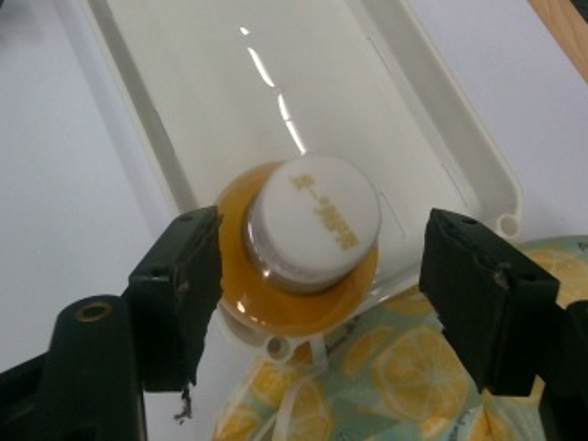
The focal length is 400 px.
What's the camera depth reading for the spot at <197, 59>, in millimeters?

Approximately 283 millimetres.

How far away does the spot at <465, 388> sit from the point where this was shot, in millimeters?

Approximately 181 millimetres.

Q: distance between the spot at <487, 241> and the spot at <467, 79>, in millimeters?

I get 283 millimetres.

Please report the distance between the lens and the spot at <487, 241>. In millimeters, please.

Estimated at 83 millimetres.

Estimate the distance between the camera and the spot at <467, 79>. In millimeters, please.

Maybe 321 millimetres.

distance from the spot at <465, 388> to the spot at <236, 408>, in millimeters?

Estimated: 123 millimetres.

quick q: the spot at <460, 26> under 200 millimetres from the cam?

No.

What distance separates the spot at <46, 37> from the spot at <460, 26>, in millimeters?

roughly 319 millimetres

